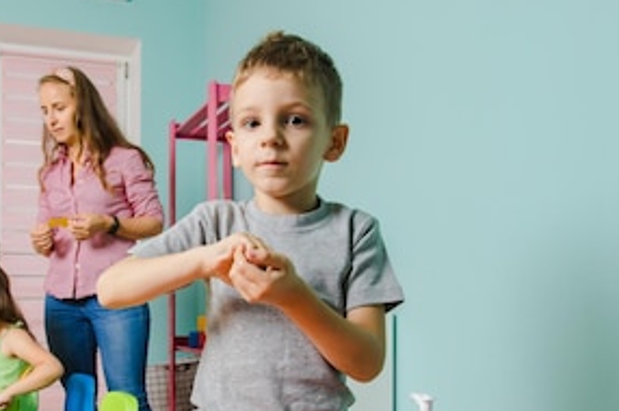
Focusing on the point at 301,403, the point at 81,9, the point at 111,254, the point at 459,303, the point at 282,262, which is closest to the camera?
the point at 282,262

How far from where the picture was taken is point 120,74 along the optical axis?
3.46 meters

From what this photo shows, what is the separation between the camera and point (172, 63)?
3384 millimetres

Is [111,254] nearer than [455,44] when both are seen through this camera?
No

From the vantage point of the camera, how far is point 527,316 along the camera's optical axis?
1242 millimetres

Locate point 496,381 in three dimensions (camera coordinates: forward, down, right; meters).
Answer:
(1.29, 0.35, 0.35)

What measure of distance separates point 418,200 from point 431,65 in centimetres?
30

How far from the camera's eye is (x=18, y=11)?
3.07 m

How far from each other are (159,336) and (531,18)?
237cm

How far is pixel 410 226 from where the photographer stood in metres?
1.63

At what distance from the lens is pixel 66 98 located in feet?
6.12

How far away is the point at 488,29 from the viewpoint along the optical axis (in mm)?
1435

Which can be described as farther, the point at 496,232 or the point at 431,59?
the point at 431,59

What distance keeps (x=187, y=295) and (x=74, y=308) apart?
4.51 ft

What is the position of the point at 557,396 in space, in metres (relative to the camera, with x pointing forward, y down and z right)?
(1.15, 0.33, 0.41)

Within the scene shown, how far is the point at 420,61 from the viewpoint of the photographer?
1.65 m

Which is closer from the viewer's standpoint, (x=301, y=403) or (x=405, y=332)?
(x=301, y=403)

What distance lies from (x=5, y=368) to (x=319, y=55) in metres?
1.34

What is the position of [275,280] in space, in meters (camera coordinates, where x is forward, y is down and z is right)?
(0.58, 0.07, -0.03)

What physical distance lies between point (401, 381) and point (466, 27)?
2.62 feet

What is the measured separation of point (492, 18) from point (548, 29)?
17 cm

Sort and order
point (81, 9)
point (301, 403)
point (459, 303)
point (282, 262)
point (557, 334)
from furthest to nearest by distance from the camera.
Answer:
point (81, 9), point (459, 303), point (557, 334), point (301, 403), point (282, 262)

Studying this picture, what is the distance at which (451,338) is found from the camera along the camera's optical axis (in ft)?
4.72
